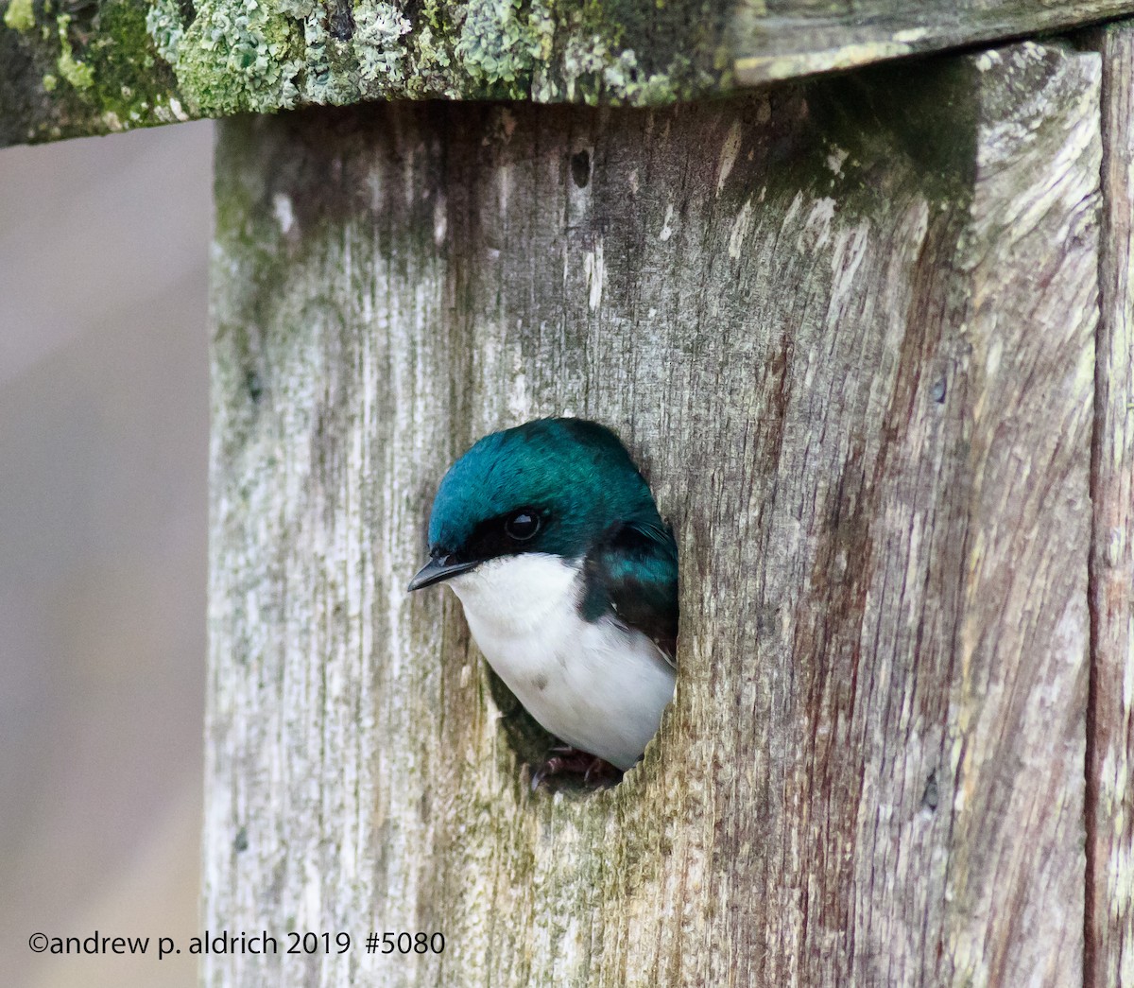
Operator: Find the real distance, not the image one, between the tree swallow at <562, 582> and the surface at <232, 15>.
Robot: 3.0 inches
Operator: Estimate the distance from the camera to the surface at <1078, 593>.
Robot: 7.9 inches
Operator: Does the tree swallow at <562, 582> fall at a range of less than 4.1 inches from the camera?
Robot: No
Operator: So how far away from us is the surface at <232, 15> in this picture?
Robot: 9.0 inches
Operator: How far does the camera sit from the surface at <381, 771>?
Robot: 10.2 inches
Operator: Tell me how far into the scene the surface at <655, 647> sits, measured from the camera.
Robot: 9.9 inches
